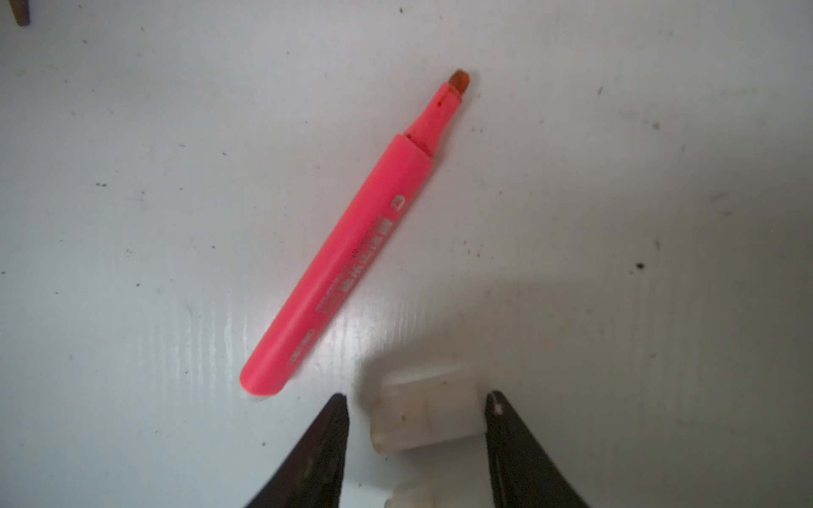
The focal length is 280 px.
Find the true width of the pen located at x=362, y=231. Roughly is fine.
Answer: I'd say 16 mm.
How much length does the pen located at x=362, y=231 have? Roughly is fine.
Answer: It measures roughly 117 mm.
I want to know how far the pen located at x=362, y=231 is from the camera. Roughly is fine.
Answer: The pen located at x=362, y=231 sits about 87 mm away.
